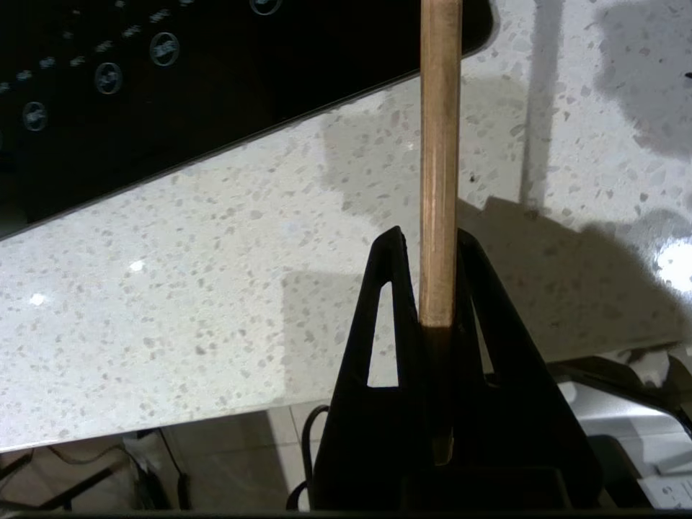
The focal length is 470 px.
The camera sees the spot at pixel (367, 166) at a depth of 168 mm.
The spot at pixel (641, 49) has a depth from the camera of 131 mm.
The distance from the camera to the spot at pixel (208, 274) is 200 mm.
